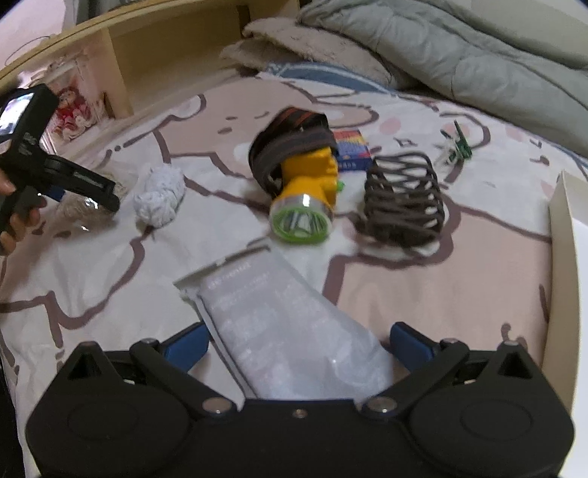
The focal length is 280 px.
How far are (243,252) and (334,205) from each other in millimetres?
87

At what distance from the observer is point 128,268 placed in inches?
8.60

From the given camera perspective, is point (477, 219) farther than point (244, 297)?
Yes

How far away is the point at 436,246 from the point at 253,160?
17.1cm

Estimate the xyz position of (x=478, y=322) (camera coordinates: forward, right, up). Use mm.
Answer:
(151, 122, -54)

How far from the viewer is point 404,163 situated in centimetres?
22.3

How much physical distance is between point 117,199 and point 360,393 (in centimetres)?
27.7

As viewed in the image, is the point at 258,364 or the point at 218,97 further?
the point at 218,97

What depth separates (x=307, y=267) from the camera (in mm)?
203

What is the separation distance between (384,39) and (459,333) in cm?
63.4

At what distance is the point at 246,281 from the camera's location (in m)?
0.175

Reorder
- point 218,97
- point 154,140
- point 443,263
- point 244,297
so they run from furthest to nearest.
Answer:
1. point 218,97
2. point 154,140
3. point 443,263
4. point 244,297

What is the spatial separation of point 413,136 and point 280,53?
0.472 m

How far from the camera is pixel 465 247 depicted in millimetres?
200

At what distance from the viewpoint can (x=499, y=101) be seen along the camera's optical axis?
1.404 ft

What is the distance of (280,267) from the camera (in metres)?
0.181

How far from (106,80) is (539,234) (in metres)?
0.880

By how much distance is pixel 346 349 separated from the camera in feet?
0.421

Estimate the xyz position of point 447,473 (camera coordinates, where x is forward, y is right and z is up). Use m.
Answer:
(0.031, 0.027, -0.041)

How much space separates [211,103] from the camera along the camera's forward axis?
1.593ft

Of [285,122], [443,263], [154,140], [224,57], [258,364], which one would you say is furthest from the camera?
[224,57]

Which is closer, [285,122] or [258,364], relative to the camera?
[258,364]

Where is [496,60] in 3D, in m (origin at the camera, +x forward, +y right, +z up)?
(0.433, 0.476, 0.440)
